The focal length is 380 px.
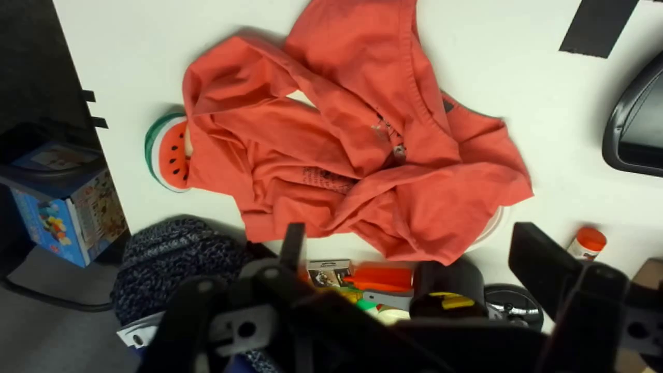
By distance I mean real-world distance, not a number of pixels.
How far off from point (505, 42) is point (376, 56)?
0.457ft

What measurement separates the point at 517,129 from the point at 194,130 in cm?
42.6

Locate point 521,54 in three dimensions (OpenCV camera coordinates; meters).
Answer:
(0.205, -0.145, 0.414)

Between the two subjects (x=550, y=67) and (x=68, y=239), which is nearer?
(x=550, y=67)

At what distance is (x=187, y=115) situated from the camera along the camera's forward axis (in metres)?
0.525

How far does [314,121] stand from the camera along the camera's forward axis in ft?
1.652

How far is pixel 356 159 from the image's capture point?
48.5 centimetres

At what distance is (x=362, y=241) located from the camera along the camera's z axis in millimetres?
627

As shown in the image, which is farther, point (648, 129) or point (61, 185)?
point (61, 185)

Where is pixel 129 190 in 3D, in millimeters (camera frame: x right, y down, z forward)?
(-356, 5, 664)

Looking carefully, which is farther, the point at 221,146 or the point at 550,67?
the point at 221,146

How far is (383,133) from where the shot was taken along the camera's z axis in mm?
478

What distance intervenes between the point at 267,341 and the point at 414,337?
5.0 centimetres

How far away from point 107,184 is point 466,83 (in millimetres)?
1047

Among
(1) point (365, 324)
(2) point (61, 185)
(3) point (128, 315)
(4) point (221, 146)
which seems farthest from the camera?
(2) point (61, 185)

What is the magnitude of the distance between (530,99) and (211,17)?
388 mm

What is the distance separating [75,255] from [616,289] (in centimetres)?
135.9

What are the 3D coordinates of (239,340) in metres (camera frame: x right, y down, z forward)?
(-0.028, 0.046, 0.114)

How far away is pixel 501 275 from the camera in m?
0.609

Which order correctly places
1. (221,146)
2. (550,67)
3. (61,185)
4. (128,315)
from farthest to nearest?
(61,185) > (128,315) > (221,146) > (550,67)

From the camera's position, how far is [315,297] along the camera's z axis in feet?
0.317

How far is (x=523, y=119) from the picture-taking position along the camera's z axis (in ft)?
1.496

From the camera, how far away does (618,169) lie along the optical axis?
44.0 cm
